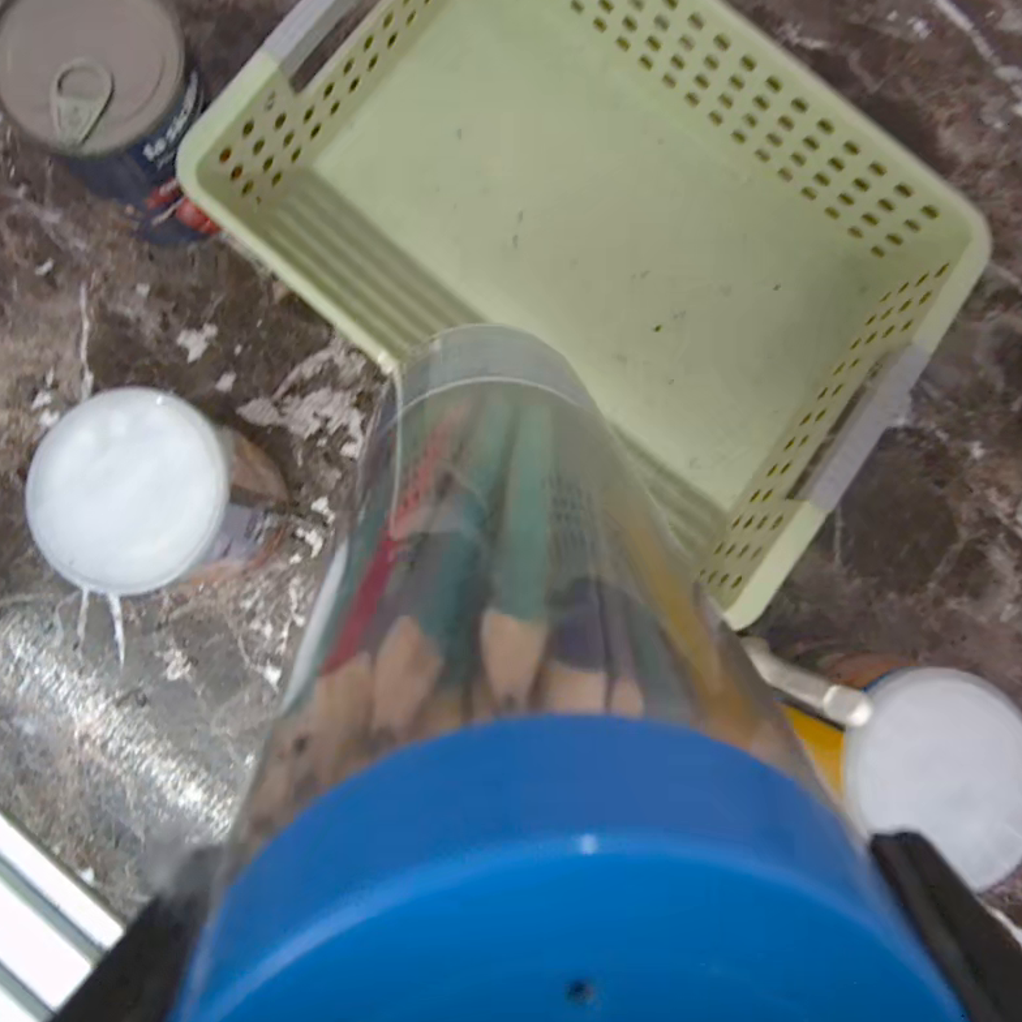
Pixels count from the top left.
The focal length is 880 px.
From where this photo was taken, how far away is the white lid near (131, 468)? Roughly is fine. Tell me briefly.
Looks like 30 cm.

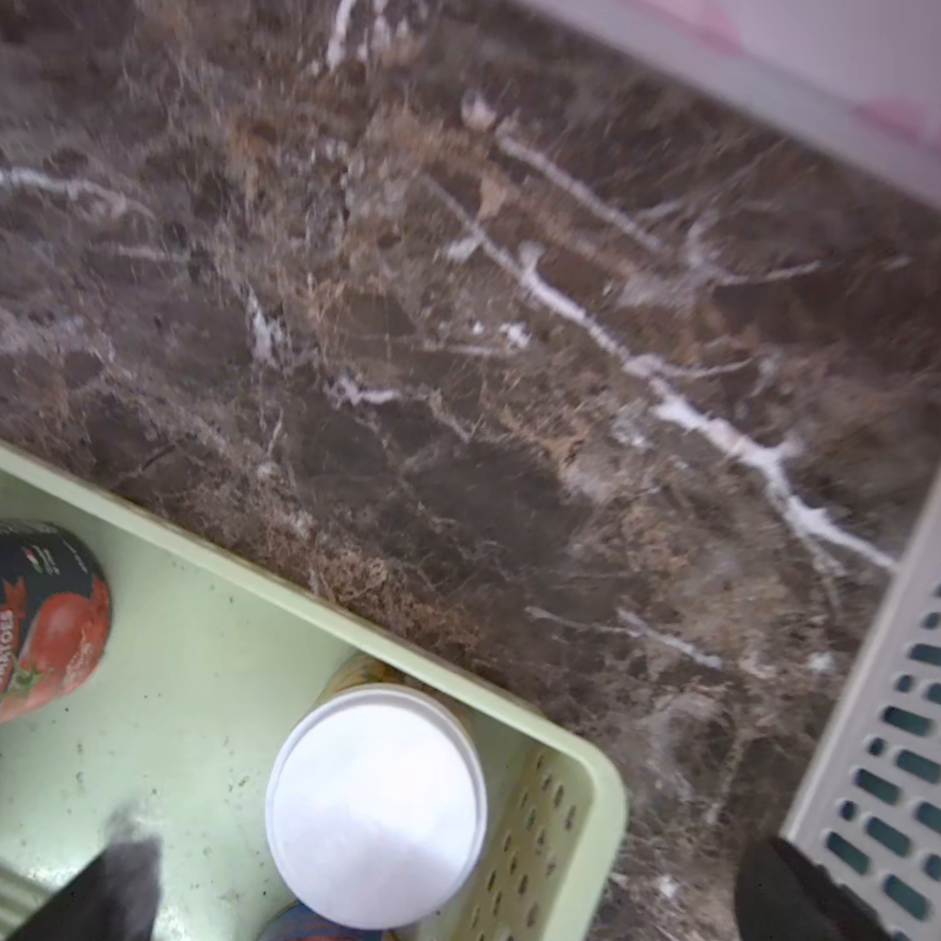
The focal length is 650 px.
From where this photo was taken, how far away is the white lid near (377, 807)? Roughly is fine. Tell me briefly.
Looks like 20 cm.

